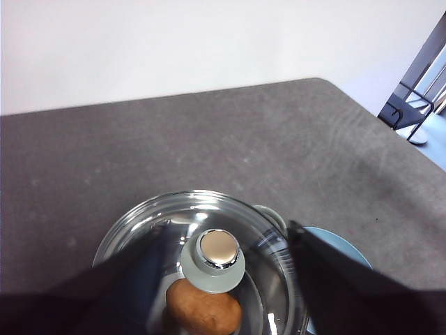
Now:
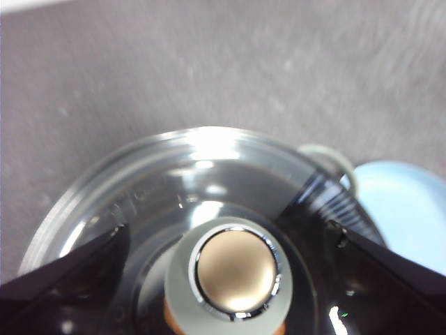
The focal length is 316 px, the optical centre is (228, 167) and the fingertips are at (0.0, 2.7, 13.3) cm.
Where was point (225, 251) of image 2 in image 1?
[214, 239]
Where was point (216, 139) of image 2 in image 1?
[204, 197]
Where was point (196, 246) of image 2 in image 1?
[199, 237]
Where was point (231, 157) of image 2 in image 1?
[213, 208]
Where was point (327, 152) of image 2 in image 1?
[270, 211]
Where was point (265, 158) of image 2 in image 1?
[234, 211]
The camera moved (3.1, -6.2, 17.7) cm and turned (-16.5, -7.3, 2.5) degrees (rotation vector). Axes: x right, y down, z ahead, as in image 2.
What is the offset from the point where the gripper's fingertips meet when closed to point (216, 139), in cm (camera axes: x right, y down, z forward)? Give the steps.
In image 1: (204, 197)
Lens distortion: small
Without the rotation = (204, 197) rotated by (16.5, 7.3, -2.5) degrees = (244, 105)
Parallax in y = 105 - 139 = -34 px
Pixels from centre = 105 - 167 = -62 px
Depth = (focal length · move down - pixels from centre · move ahead) / parallax = (316 · (-6.2) - (-62) · 17.7) / (-34) = (-1959.2 - (-1097.4)) / (-34) = -861.8 / (-34) = 25.3 cm
Right of the camera = (x - centre x) · depth / focal length = (216 - 228) · 25.3 / 316 = -1.0 cm
Down from the camera = (y - centre y) · depth / focal length = (139 - 167) · 25.3 / 316 = -2.2 cm
From the fingertips = (right, down, depth) - fingertips = (-1.0, -2.2, 25.3) - (0.0, 2.7, 13.3) = (-1.0, -4.9, 12.0) cm
Between the fingers? no
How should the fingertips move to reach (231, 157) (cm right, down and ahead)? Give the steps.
In image 1: (213, 208)
Lens distortion: small
Without the rotation = (213, 208) rotated by (16.5, 7.3, -2.5) degrees = (253, 116)
Parallax in y = 116 - 157 = -41 px
Pixels from centre = 116 - 167 = -51 px
Depth = (focal length · move down - pixels from centre · move ahead) / parallax = (316 · (-6.2) - (-51) · 17.7) / (-41) = (-1959.2 - (-902.7)) / (-41) = -1056.5 / (-41) = 25.8 cm
Right of the camera = (x - centre x) · depth / focal length = (231 - 228) · 25.8 / 316 = 0.2 cm
Down from the camera = (y - centre y) · depth / focal length = (157 - 167) · 25.8 / 316 = -0.8 cm
From the fingertips = (right, down, depth) - fingertips = (0.2, -0.8, 25.8) - (0.0, 2.7, 13.3) = (0.2, -3.5, 12.5) cm
Between the fingers? no
